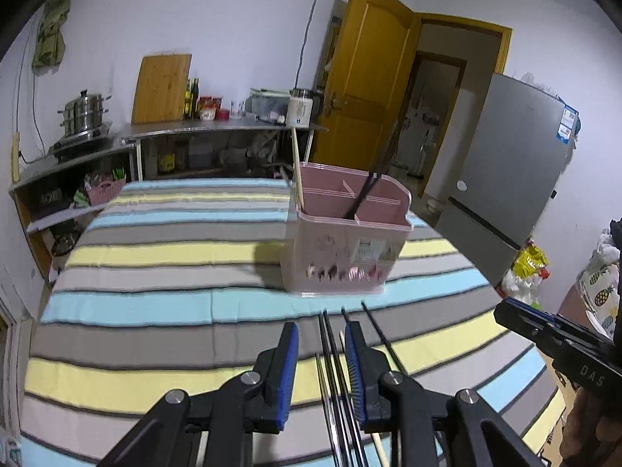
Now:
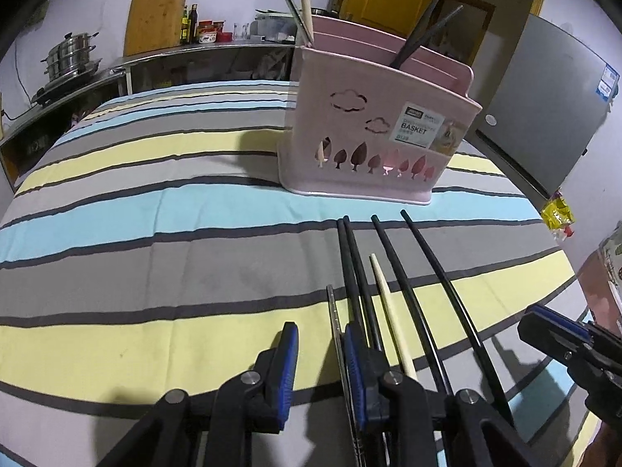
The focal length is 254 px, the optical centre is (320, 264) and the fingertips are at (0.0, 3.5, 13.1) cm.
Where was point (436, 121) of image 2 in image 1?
[380, 245]
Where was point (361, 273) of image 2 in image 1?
[333, 344]
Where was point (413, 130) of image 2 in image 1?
[365, 253]
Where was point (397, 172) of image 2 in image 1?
[357, 278]
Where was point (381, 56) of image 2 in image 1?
[345, 201]
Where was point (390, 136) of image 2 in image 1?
[351, 258]
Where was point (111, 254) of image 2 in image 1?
[185, 332]
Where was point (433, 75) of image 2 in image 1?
[381, 206]
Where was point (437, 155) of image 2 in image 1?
[384, 263]
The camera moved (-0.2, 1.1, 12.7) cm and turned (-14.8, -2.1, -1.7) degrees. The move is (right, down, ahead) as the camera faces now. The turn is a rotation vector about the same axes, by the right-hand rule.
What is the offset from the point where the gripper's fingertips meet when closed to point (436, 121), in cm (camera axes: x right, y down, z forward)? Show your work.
Same point in image 1: (380, 245)
Lens distortion: too large to triangulate
Depth ≈ 15.2 cm
Right of the camera ≈ 8.7 cm
Down from the camera ≈ -10.6 cm
Offset = (right, down, depth) − fingertips = (8.7, -10.6, 15.2) − (0.0, 3.5, 13.1) = (8.7, -14.1, 2.1) cm
Is that point where the fingertips would close? no
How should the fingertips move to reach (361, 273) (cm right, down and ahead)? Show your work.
Same point in image 1: (333, 344)
Lens distortion: small
Without the rotation = (333, 344) rotated by (14.8, 2.1, 1.7) degrees = (340, 276)
Shift in x = 340 − 361 = -21 px
Pixels from centre = 340 − 320 = 20 px
Depth = (focal length × move right − pixels from centre × move ahead) ÷ shift = (254 × (-0.2) − 20 × 12.7) ÷ (-21) = (-50.8 − 254) ÷ (-21) = -304.8 ÷ (-21) = 14.5 cm
Right of the camera = (x − centre x) × depth ÷ focal length = (361 − 320) × 14.5 ÷ 254 = 2.3 cm
Down from the camera = (y − centre y) × depth ÷ focal length = (273 − 264) × 14.5 ÷ 254 = 0.5 cm
Offset = (right, down, depth) − fingertips = (2.3, 0.5, 14.5) − (0.0, 3.5, 13.1) = (2.3, -3.0, 1.4) cm
Is that point where the fingertips would close? no
